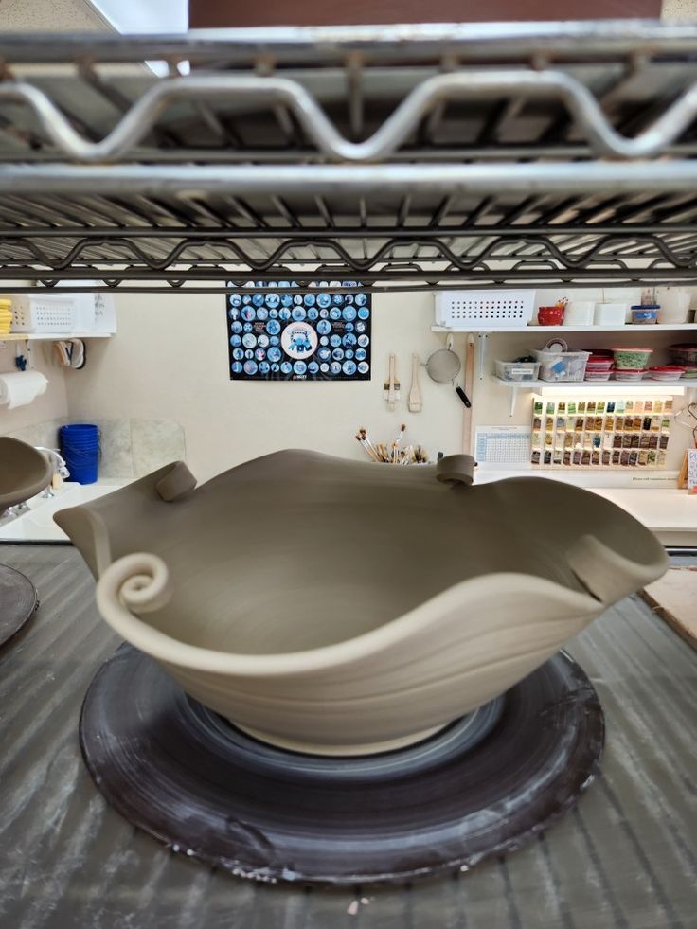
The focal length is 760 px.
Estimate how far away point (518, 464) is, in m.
3.061
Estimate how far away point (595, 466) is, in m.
3.021
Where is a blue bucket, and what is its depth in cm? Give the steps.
Position in the image: (80, 451)
Edges: (76, 423), (85, 483)
Size in the image = sqrt((85 - 76)^2 + (483 - 423)^2) = 61 px
Real size ≈ 24.3 cm
Distance = focal length * real size / size in the image = 760 * 24.3 / 61 = 302.8 cm
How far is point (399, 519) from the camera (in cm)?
115.9
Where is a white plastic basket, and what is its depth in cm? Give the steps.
Position in the image: (484, 309)
Edges: (436, 310), (533, 307)
Size in the image = sqrt((533 - 436)^2 + (310 - 307)^2) = 97 px
Real size ≈ 35.5 cm
Distance = focal length * real size / size in the image = 760 * 35.5 / 97 = 278.1 cm
